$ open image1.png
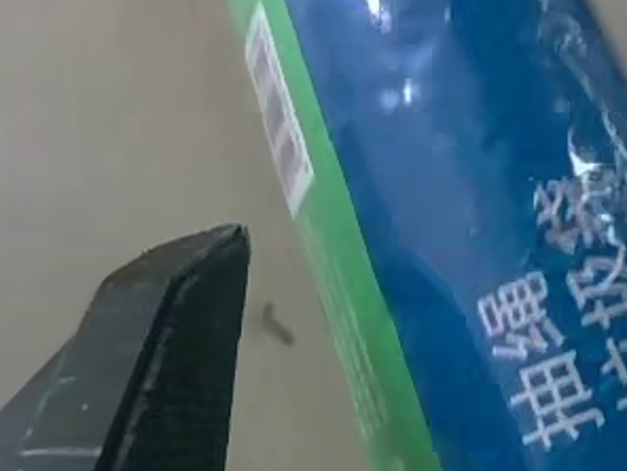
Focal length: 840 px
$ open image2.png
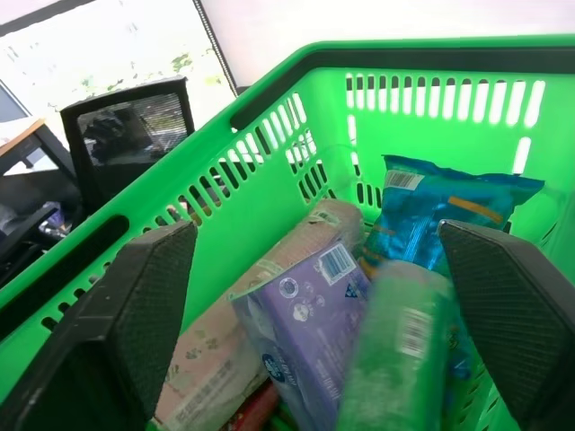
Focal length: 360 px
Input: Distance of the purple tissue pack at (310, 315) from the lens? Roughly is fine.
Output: 0.23 m
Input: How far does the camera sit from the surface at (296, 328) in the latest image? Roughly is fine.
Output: 0.22 m
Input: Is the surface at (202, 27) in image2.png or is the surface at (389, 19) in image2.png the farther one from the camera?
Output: the surface at (202, 27) in image2.png
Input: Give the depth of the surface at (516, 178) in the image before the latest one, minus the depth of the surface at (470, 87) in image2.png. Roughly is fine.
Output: -0.15 m
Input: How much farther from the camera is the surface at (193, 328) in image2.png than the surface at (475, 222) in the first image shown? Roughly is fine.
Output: 0.19 m
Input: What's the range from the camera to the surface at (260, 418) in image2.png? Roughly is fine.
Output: 0.26 m
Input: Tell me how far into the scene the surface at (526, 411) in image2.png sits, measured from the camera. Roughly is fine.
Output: 0.07 m
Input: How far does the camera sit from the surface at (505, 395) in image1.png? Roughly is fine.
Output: 0.09 m
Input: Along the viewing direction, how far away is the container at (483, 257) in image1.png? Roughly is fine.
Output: 0.10 m
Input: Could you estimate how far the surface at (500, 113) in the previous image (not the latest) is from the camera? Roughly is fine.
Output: 0.11 m
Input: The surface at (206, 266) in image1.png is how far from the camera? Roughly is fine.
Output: 0.10 m
